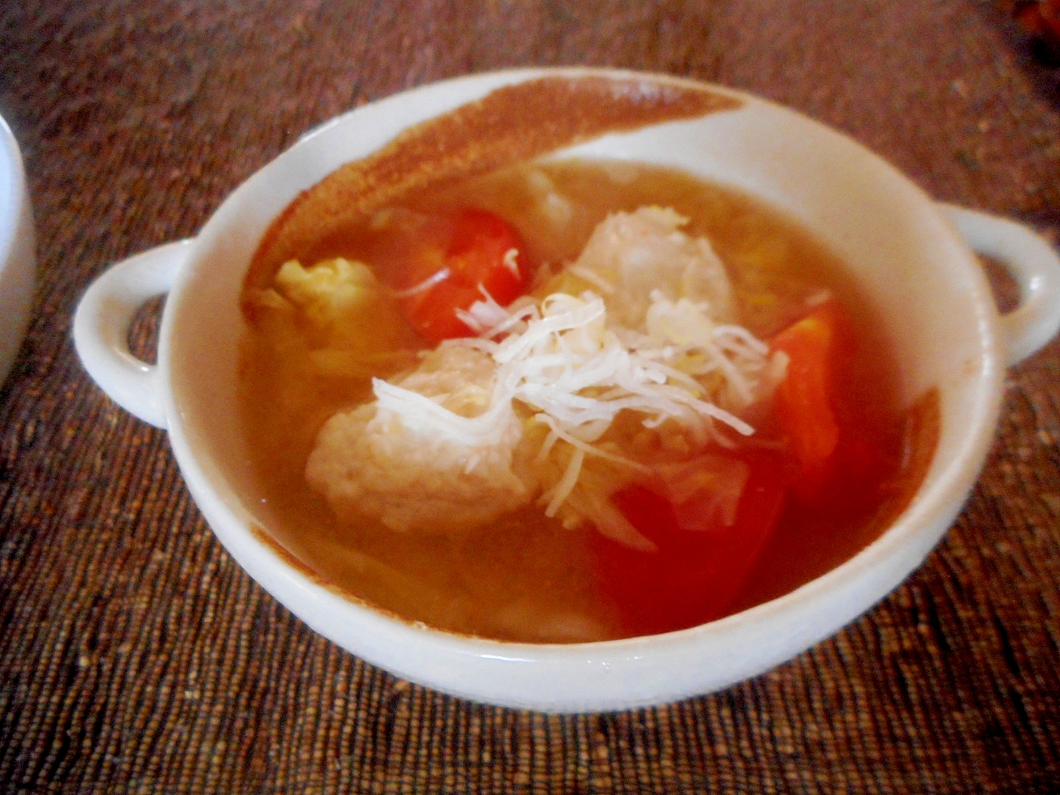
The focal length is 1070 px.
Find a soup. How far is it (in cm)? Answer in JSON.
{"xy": [575, 403], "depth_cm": 18.8}
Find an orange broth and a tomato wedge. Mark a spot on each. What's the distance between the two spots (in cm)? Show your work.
Orange broth: pixel (527, 542), depth ≈ 18.1 cm
Tomato wedge: pixel (809, 397), depth ≈ 19.7 cm
Difference across the image ≈ 5.8 cm
Depth difference = 19.7 − 18.1 = 1.6 cm
Straight-line distance = √(difference across the image² + depth difference²) = √(5.8² + 1.6²) = 6.0 cm
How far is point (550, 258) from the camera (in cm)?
22.9
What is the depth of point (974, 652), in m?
0.186
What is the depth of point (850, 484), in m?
0.188
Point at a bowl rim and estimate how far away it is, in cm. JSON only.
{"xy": [609, 652], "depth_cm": 13.9}
